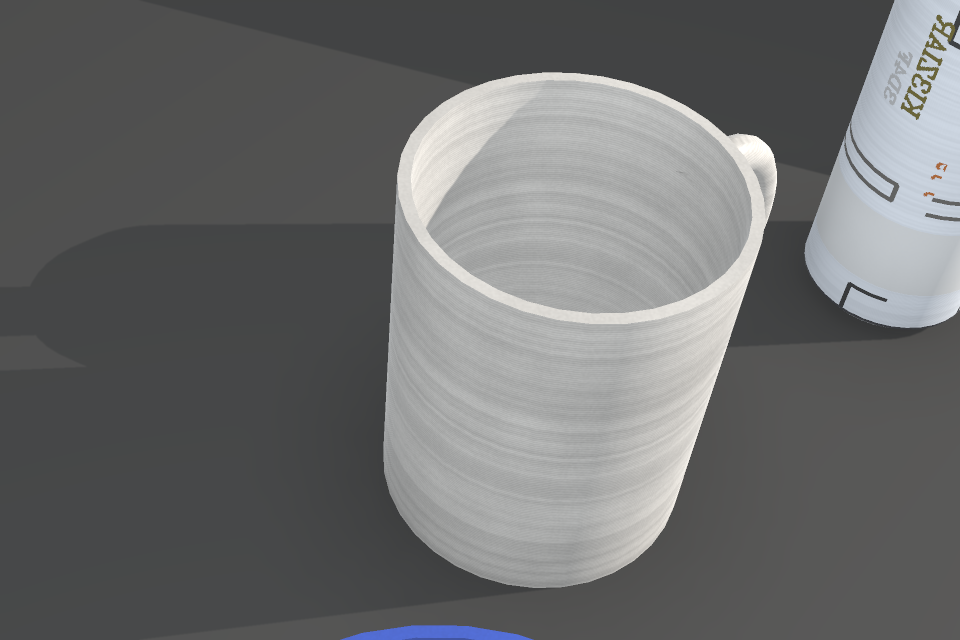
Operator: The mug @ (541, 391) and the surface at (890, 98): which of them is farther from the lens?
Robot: the surface at (890, 98)
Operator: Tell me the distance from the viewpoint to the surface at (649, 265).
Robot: 361 mm
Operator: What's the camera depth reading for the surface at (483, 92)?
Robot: 323 mm
